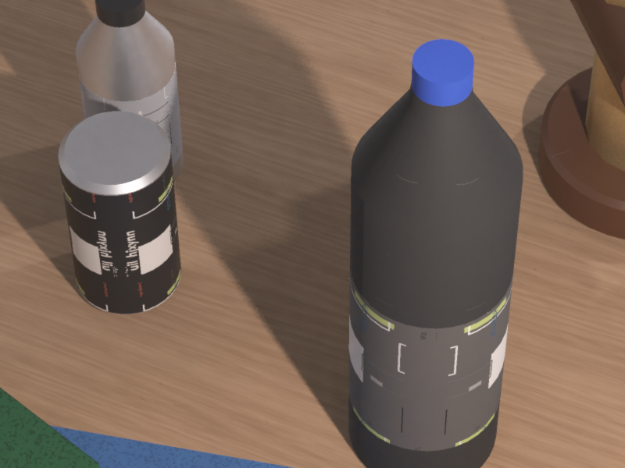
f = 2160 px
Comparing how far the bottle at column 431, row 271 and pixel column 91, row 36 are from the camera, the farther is pixel column 91, row 36.
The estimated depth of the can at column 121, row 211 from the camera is 4.1 feet.
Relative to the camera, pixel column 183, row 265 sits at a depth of 4.5 feet.
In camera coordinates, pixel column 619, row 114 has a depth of 4.4 feet.
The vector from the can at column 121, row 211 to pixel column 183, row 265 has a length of 0.4 feet.
